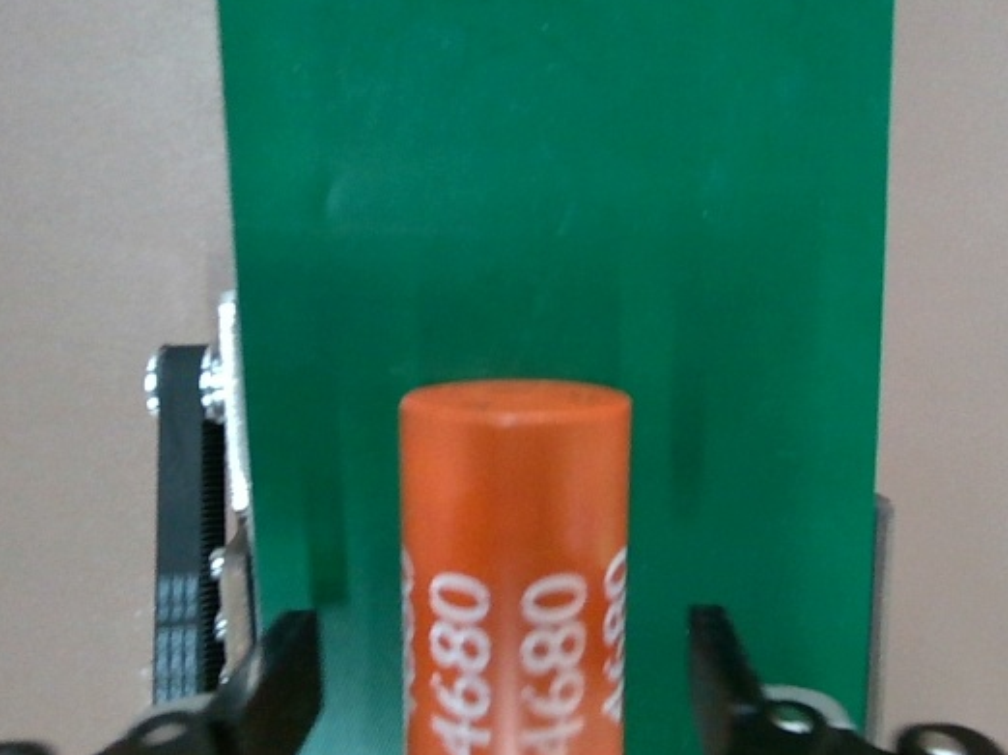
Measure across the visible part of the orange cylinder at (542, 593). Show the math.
Physical span ≈ 4.1 cm
Opposite edges: (404, 593), (624, 593)
Span in the image = 624 − 404 = 220 px
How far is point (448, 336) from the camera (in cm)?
16.4
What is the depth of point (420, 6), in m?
0.16
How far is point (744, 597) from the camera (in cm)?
18.3
